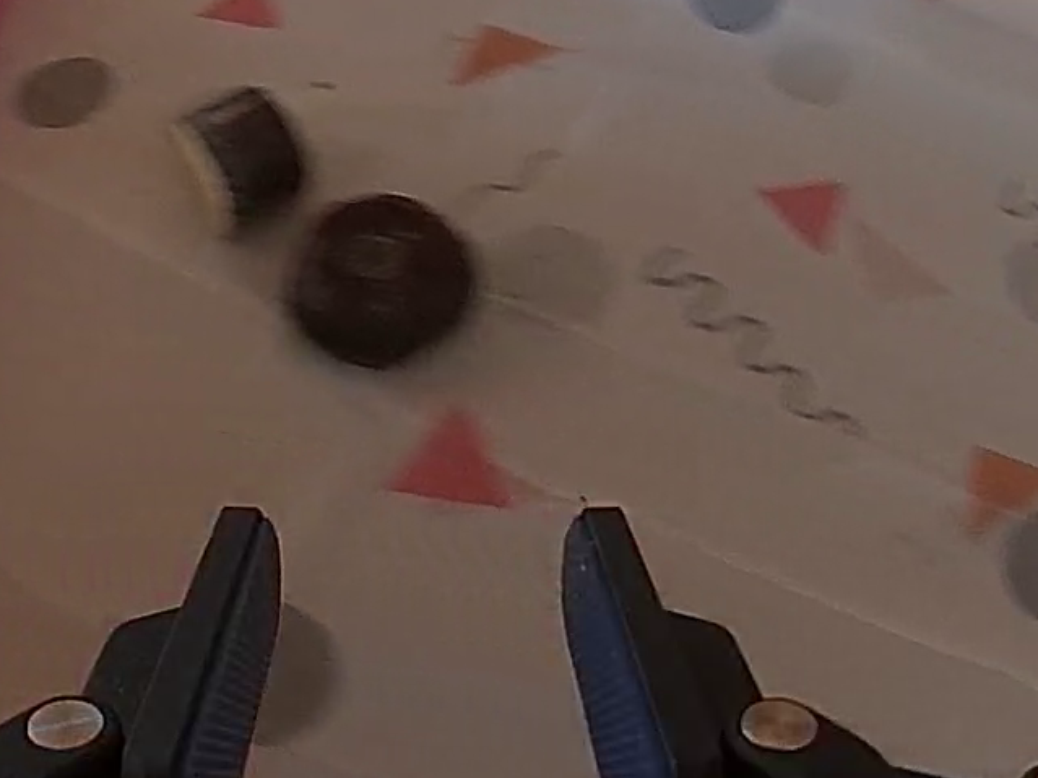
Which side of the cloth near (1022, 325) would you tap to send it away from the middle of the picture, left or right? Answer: left
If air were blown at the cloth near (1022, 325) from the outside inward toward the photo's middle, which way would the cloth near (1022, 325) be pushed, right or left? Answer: left
